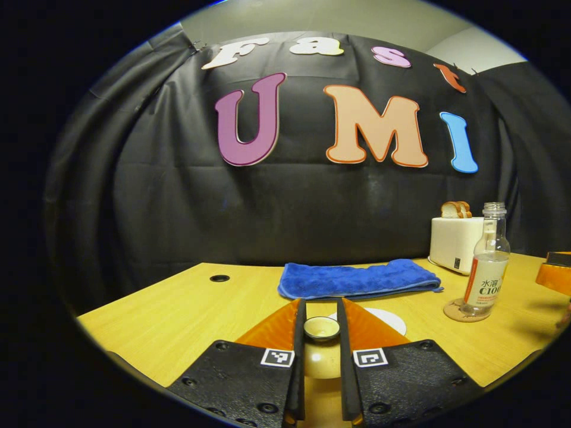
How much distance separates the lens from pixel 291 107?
20.15 inches

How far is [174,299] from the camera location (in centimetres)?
29.9

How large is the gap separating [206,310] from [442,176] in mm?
758

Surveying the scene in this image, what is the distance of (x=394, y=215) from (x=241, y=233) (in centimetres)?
46.3

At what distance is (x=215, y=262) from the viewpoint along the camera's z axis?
587 mm

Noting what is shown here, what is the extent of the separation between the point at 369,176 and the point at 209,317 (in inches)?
21.40

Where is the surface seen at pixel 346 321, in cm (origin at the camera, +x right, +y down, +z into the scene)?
(3.8, 8.3, 10.5)

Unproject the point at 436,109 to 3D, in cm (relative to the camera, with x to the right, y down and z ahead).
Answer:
(53.5, -46.9, 44.1)

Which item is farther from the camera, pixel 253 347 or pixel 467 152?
pixel 467 152

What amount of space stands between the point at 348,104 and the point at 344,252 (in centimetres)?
51.8

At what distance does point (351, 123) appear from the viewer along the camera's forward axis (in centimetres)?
47.7

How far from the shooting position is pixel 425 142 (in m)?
0.459

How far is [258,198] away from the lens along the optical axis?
0.548m

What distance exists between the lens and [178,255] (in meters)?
0.568

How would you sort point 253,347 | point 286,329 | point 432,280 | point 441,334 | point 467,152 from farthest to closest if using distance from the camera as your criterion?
point 467,152 > point 432,280 > point 441,334 > point 286,329 > point 253,347

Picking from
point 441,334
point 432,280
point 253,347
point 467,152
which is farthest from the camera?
point 467,152

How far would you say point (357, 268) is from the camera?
39.9 centimetres

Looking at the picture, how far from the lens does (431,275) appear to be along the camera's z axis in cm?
27.3

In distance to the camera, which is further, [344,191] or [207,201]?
[207,201]

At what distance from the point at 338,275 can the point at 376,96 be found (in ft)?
2.095

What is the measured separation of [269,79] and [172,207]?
531mm

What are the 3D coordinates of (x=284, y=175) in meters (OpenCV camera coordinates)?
(-0.007, -0.125, 0.532)

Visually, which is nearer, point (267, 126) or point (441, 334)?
point (441, 334)
